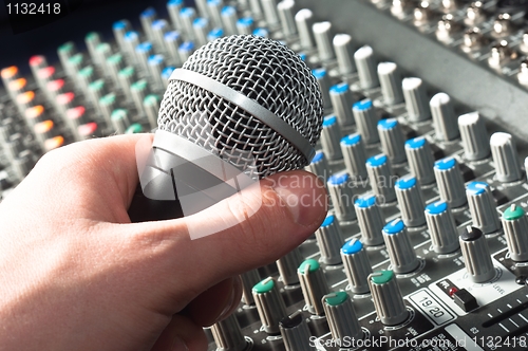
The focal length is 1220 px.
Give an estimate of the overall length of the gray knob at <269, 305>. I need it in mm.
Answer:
about 19 millimetres
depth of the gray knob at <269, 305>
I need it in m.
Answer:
about 0.407 metres
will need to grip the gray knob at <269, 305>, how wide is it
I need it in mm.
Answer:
about 9 millimetres
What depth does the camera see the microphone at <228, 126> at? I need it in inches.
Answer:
about 13.5 inches
